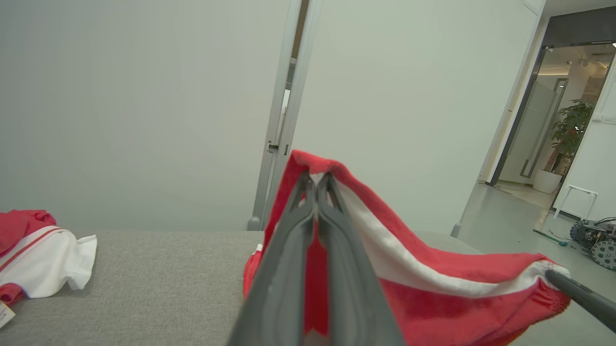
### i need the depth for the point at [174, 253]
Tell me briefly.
36.0 cm, roughly.

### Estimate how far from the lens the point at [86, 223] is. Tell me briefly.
I'd say 60.6 cm.

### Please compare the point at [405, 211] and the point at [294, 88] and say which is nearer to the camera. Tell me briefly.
It looks like the point at [294, 88] is nearer.

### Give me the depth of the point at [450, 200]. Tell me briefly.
Its depth is about 108.4 cm.

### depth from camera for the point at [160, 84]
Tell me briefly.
58.3 cm or so.

